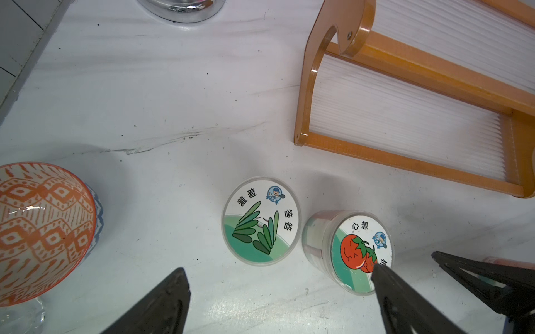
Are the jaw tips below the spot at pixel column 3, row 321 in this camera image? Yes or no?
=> no
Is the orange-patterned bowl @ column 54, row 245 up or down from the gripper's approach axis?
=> down
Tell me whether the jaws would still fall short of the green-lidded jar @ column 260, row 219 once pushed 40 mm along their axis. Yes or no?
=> yes
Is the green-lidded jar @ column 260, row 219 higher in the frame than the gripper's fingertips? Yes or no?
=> yes
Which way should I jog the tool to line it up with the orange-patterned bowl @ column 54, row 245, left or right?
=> left
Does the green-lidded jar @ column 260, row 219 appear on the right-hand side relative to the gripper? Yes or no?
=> no
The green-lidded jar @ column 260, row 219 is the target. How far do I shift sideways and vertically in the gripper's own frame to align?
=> 16 mm to the left, 38 mm down
